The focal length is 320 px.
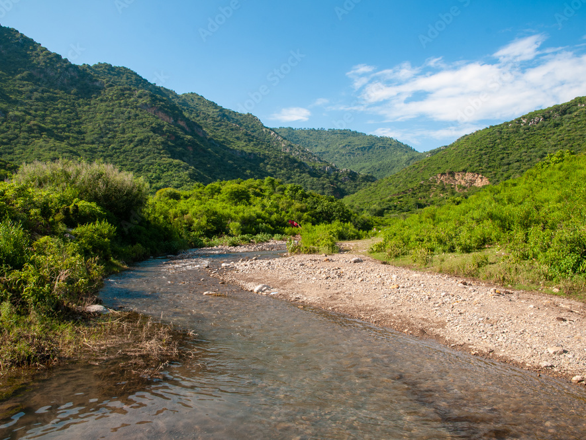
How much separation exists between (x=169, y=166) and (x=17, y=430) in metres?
64.8

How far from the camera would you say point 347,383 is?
18.5 feet

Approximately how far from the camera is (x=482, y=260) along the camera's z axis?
40.1ft

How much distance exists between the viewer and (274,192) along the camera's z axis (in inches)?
2315

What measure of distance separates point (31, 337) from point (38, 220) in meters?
9.58

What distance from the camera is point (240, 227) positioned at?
1517 inches

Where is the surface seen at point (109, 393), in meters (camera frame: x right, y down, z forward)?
(-2.86, 2.71, 5.11)

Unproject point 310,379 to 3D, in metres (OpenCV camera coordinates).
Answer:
(0.33, 2.89, 5.78)

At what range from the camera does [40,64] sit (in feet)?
245

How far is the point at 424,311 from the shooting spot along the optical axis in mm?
9161

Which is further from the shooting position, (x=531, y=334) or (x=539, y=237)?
(x=539, y=237)

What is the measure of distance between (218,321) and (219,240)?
81.9 feet

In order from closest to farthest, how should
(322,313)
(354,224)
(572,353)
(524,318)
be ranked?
1. (572,353)
2. (524,318)
3. (322,313)
4. (354,224)

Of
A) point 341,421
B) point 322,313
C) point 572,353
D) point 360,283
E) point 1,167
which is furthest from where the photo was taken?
point 1,167

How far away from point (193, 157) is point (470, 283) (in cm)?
7467

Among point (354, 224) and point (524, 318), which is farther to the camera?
point (354, 224)

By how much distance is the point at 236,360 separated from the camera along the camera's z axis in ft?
21.5

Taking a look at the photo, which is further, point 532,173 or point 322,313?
point 532,173

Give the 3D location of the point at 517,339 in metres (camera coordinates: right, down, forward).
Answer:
(4.98, 2.65, 6.91)

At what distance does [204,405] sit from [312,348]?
290 cm

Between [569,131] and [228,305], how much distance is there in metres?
68.9

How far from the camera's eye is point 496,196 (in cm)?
1864

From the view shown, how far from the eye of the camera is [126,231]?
22918 millimetres
